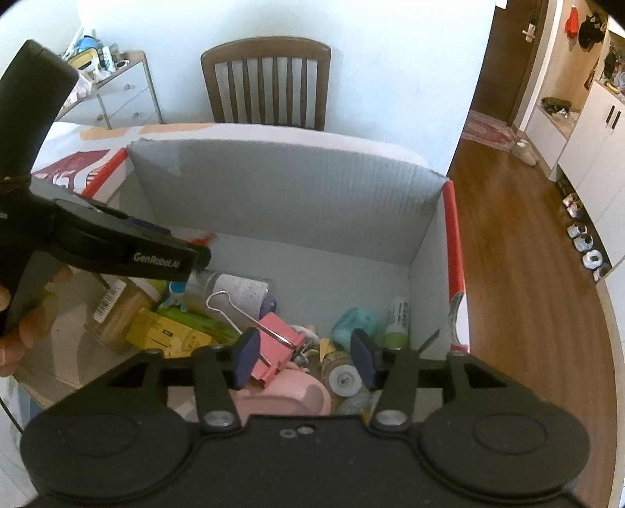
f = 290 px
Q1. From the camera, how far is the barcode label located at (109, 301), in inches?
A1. I'd estimate 7.6 inches.

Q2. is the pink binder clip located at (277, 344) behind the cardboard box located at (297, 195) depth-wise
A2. no

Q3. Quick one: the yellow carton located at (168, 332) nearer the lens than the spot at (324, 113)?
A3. yes

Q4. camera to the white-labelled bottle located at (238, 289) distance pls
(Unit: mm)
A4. Approximately 205 millimeters.

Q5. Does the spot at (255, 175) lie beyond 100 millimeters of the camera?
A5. yes

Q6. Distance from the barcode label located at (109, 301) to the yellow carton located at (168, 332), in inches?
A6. Around 2.3 inches.

